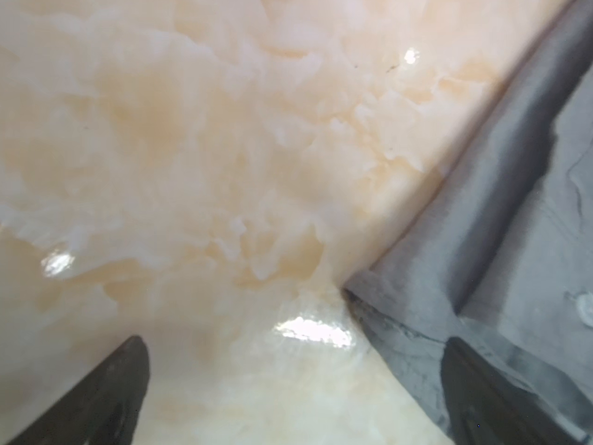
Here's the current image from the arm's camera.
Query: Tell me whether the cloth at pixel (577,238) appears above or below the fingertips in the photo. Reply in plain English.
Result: In the photo, the cloth at pixel (577,238) is above the fingertips.
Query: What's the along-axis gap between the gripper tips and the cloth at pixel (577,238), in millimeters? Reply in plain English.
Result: The approach-axis offset between the TCP and the cloth at pixel (577,238) is 54 mm.
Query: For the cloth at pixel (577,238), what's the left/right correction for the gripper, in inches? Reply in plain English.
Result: Lining my fingers up with the cloth at pixel (577,238) takes a sideways move of 5.3 in right.
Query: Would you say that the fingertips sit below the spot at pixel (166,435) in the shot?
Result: No.
